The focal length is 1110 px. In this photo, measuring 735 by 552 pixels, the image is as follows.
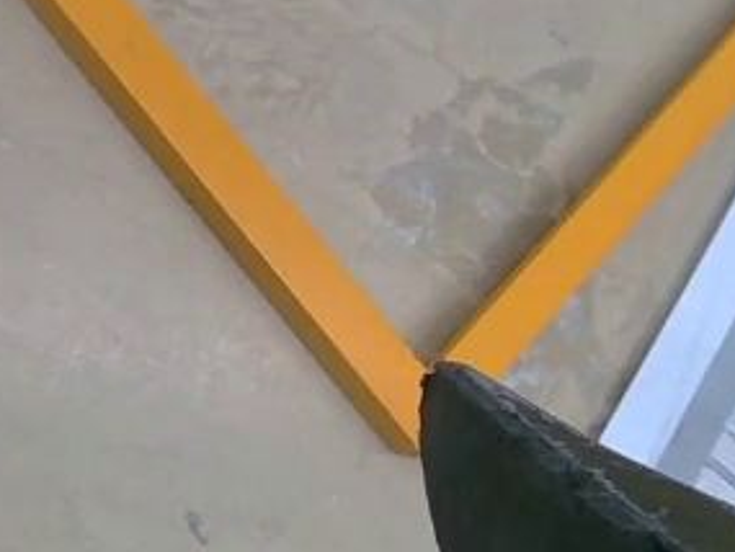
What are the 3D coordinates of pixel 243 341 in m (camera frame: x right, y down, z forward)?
(-0.043, 0.022, 0.378)

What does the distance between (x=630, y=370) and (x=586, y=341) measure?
2.3 centimetres

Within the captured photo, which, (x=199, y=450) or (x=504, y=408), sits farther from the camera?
(x=199, y=450)

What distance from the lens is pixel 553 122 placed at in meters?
0.45

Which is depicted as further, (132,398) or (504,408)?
(132,398)

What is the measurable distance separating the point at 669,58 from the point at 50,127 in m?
0.27

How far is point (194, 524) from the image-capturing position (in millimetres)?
365

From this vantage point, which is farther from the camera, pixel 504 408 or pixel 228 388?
pixel 228 388

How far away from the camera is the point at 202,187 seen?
1.166 ft

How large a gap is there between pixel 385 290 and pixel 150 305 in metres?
0.09

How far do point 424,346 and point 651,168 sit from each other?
114 millimetres

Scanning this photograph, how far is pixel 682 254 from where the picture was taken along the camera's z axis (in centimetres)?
48.0

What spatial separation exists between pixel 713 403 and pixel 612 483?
39.2 cm

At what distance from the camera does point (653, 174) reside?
448 millimetres

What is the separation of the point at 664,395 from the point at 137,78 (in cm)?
24.7

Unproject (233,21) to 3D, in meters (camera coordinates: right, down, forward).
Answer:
(-0.048, -0.089, 0.384)

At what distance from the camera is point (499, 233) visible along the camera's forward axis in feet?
1.42

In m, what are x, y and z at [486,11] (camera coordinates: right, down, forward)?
(0.044, -0.102, 0.439)

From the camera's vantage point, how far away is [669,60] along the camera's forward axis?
0.48m

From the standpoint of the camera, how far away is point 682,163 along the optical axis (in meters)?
0.46

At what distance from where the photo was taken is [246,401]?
377mm
